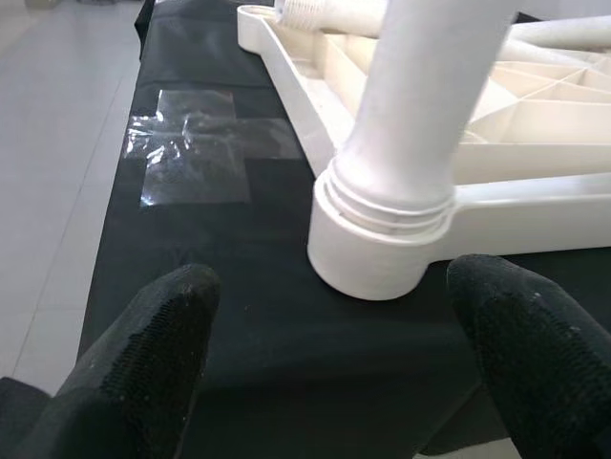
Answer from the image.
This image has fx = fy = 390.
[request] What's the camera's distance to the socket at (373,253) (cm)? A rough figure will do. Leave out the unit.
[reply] 16
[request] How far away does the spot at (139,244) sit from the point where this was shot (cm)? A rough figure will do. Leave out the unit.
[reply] 20
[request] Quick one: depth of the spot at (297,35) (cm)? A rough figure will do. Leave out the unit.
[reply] 40
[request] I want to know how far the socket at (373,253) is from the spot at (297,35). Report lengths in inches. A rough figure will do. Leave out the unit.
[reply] 13
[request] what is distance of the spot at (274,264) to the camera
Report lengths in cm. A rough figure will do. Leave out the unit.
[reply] 19
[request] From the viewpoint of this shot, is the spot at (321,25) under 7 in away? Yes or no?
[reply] No.
